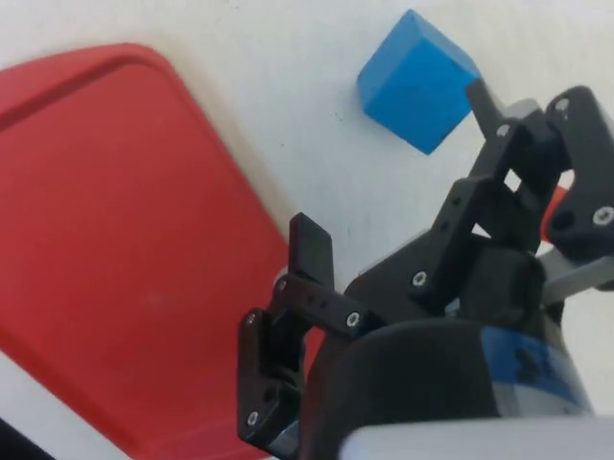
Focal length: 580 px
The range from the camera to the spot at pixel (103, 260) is 17.2 in.
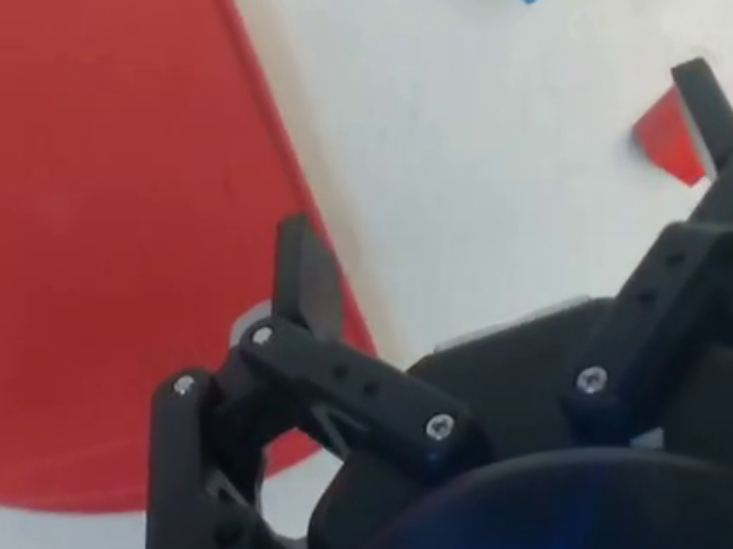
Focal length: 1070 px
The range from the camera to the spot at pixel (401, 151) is 20.1 in.
